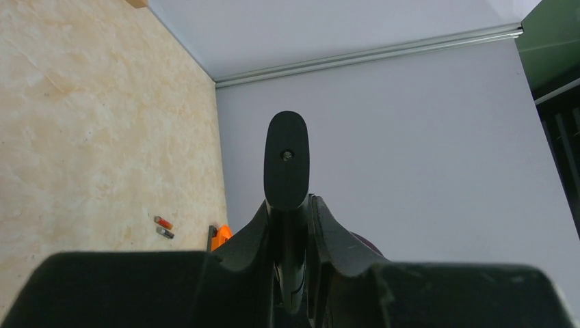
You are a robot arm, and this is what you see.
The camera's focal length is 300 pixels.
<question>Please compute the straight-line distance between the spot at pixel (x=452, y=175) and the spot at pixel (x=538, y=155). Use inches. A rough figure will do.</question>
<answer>10in</answer>
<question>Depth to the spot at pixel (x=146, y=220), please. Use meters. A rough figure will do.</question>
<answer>0.47m</answer>
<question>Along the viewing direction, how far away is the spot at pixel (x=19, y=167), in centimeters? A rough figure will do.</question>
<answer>28cm</answer>
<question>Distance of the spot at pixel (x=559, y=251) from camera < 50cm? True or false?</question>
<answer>false</answer>
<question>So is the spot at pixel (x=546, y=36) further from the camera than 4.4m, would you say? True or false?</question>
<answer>false</answer>
